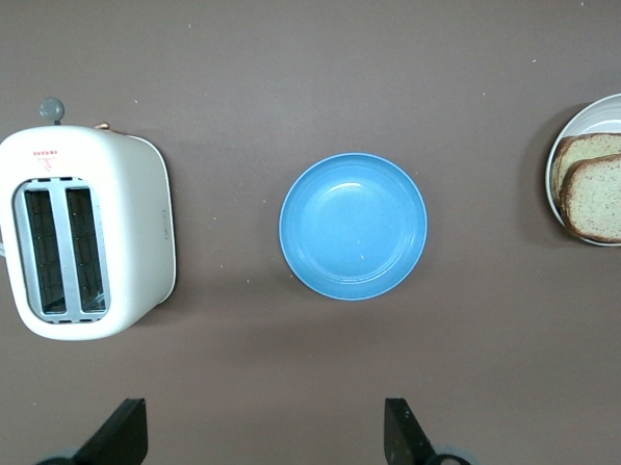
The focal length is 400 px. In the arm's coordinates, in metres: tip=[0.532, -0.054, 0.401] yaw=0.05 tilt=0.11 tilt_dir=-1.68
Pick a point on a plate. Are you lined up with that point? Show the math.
Plate: at (353, 215)
Spot straight below the gripper: (290, 242)
Error right in the picture ≈ 0.087 m
Error up in the picture ≈ 0.034 m
Picture right, in the arm's axes = (cos(yaw), sin(yaw)) = (cos(0.05), sin(0.05)) = (0.999, 0.050)
Picture up, in the arm's axes = (-sin(yaw), cos(yaw)) = (-0.050, 0.999)
Move = error right · picture right + error up · picture up = 0.087 · (0.999, 0.050) + 0.034 · (-0.050, 0.999) = (0.085, 0.038) m
Target = tip + move = (0.532, -0.054) + (0.085, 0.038) = (0.617, -0.016) m
Distance to move = √(0.085² + 0.038²) = 0.093 m
Lined up (within 0.02 m)? 0.093 ≥ 0.02, so no
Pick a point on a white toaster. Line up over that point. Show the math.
White toaster: at (84, 195)
Spot straight below the gripper: (290, 242)
Error right in the picture ≈ -0.210 m
Error up in the picture ≈ 0.075 m
Picture right, in the arm's axes = (cos(yaw), sin(yaw)) = (cos(0.05), sin(0.05)) = (0.999, 0.050)
Picture up, in the arm's axes = (-sin(yaw), cos(yaw)) = (-0.050, 0.999)
Move = error right · picture right + error up · picture up = -0.210 · (0.999, 0.050) + 0.075 · (-0.050, 0.999) = (-0.214, 0.064) m
Target = tip + move = (0.532, -0.054) + (-0.214, 0.064) = (0.318, 0.010) m
Distance to move = √((-0.214)² + 0.064²) = 0.223 m
Already lined up (within 0.02 m)? 0.223 ≥ 0.02, so no
